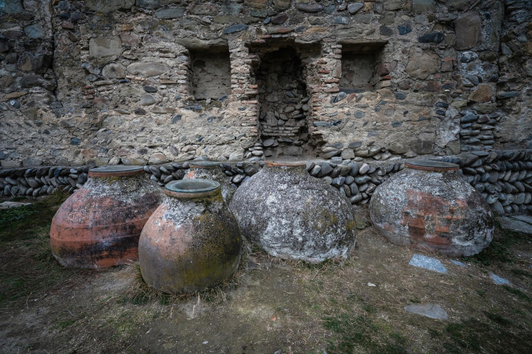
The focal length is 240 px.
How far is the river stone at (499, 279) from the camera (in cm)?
252.3
